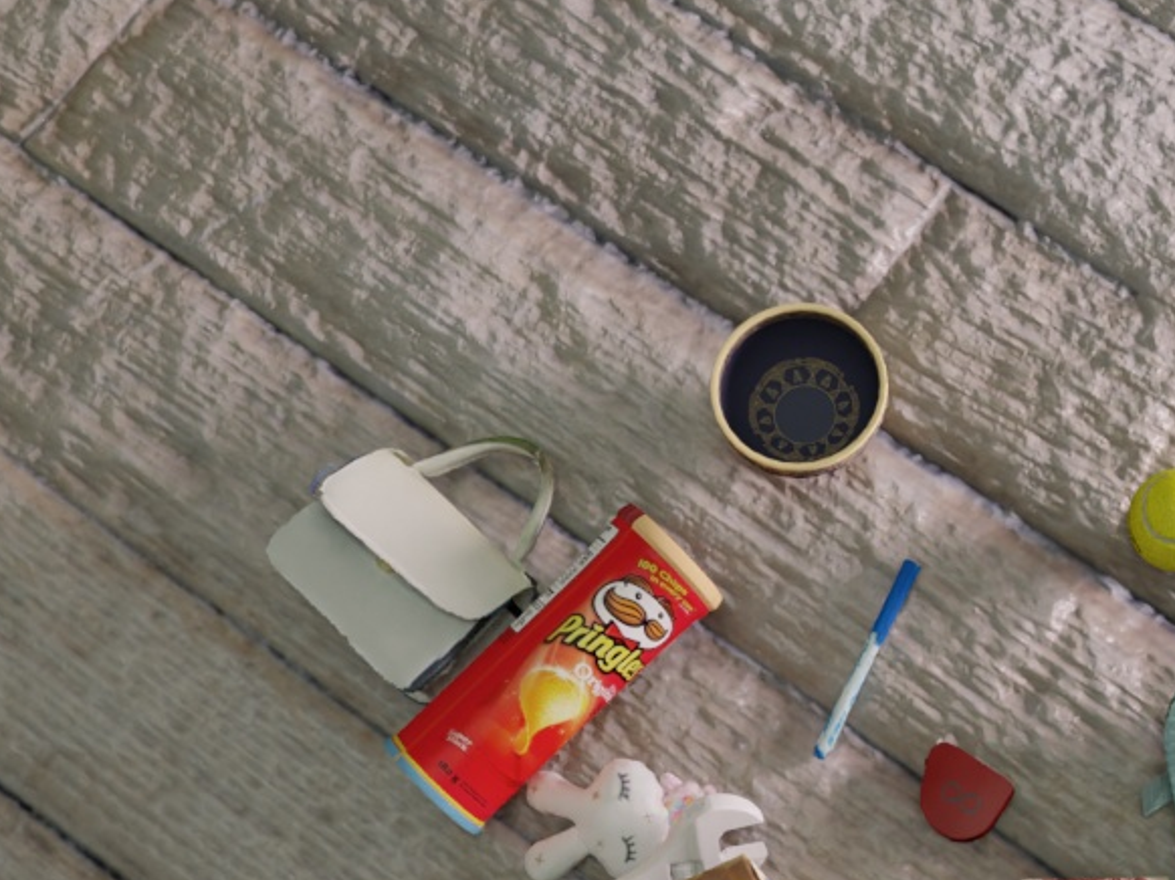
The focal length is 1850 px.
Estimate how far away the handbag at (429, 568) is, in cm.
118.7
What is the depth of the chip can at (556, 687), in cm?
115.8
